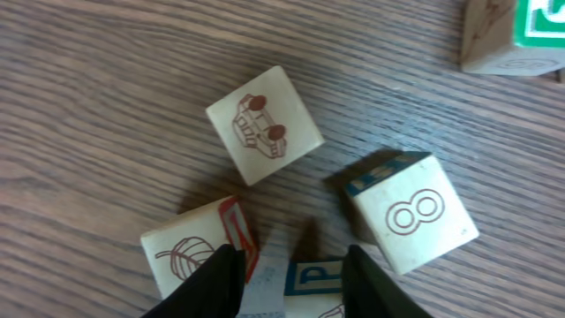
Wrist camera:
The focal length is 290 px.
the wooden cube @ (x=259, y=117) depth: 96 mm.
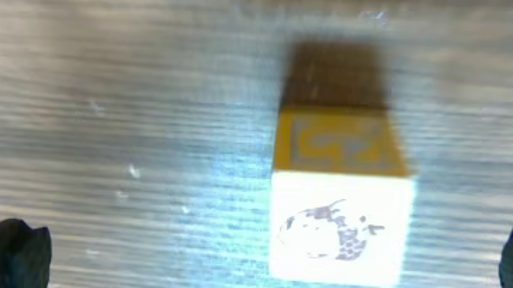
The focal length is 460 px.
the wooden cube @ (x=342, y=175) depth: 100 mm.
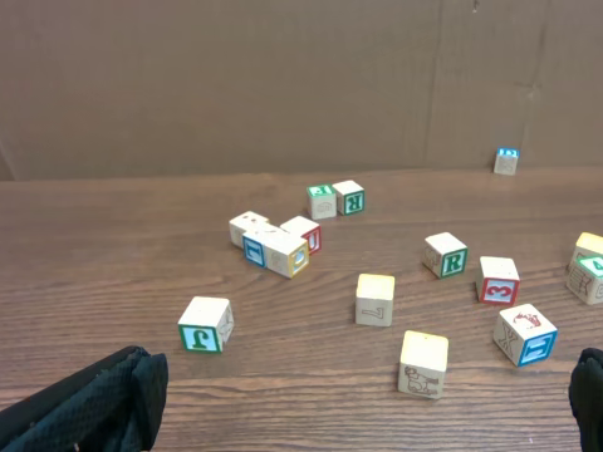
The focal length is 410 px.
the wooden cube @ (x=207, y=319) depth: 303 mm.
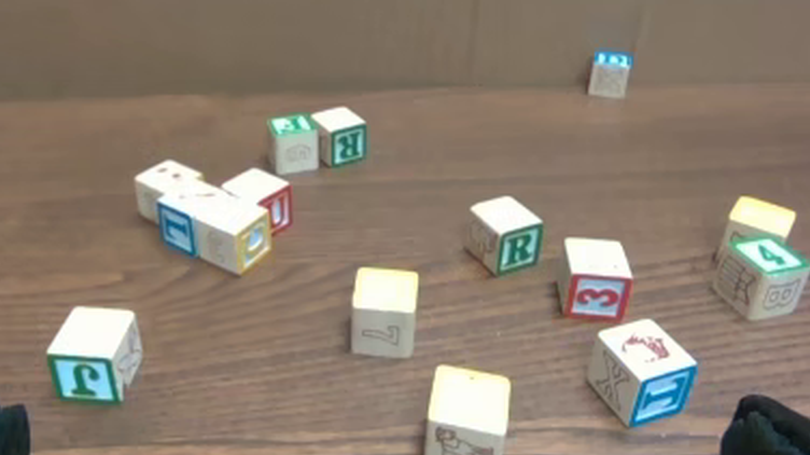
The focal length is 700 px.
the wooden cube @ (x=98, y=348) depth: 301 mm.
